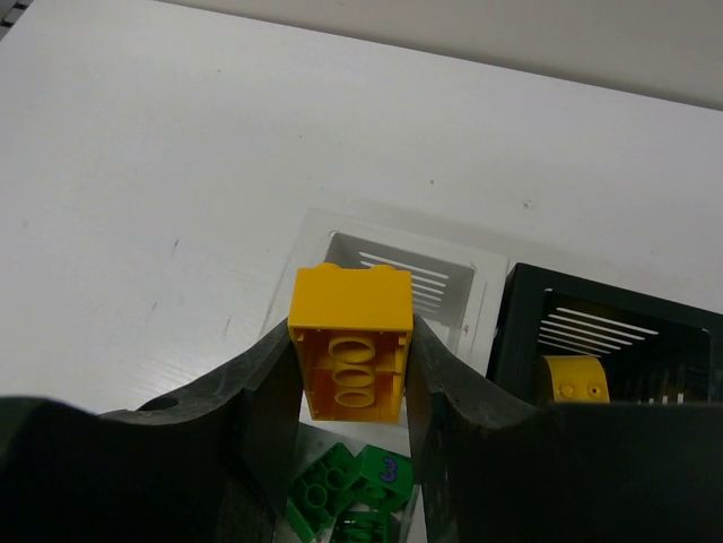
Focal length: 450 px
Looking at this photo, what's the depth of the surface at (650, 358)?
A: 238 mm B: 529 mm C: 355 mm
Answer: A
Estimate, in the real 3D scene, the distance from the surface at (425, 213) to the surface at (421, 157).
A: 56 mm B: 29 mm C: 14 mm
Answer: A
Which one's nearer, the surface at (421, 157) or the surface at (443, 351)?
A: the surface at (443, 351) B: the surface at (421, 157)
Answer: A
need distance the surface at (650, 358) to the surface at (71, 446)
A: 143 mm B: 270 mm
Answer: B
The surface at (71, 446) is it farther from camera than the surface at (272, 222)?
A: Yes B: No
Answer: B
